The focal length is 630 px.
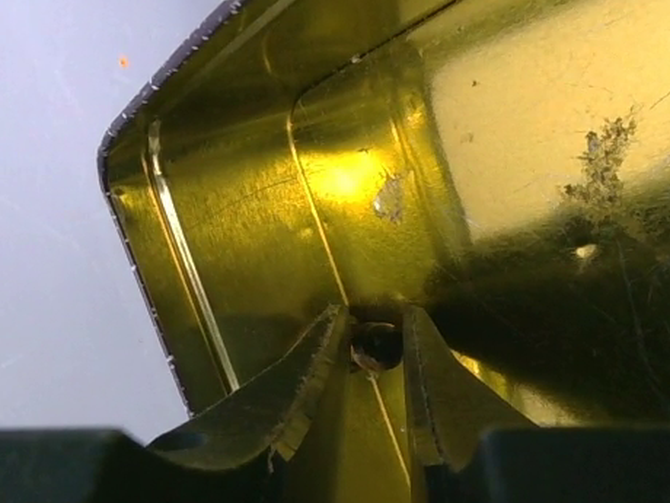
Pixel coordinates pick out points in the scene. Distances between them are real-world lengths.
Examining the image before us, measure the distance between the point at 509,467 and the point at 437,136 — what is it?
0.324 feet

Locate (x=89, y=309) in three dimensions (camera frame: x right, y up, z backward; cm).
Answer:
(-7.8, -1.9, -21.2)

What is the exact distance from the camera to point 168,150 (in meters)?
0.139

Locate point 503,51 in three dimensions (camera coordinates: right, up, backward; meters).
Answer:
(0.030, 0.035, -0.108)

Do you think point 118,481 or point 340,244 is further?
point 340,244

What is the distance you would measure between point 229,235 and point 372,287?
35 mm

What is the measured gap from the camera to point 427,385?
0.094 meters

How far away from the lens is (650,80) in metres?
0.090

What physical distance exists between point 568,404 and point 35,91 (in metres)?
0.187

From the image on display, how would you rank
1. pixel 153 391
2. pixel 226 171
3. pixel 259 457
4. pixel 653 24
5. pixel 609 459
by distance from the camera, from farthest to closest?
pixel 153 391
pixel 226 171
pixel 653 24
pixel 259 457
pixel 609 459

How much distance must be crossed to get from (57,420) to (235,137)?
0.374 feet

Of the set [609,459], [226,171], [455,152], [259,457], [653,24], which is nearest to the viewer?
[609,459]

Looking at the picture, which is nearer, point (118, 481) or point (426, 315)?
point (118, 481)

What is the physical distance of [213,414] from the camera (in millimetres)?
87

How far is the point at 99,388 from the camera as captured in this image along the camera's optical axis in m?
0.210

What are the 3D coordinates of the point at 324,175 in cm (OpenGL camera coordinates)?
(-0.2, 1.8, -15.2)

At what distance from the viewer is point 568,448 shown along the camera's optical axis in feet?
0.109

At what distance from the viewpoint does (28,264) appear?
205 millimetres

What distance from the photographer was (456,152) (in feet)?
0.402

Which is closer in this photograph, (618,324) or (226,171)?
(618,324)

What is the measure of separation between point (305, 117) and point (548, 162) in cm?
6.4

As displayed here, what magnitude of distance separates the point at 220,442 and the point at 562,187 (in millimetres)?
70

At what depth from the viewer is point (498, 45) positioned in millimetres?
109
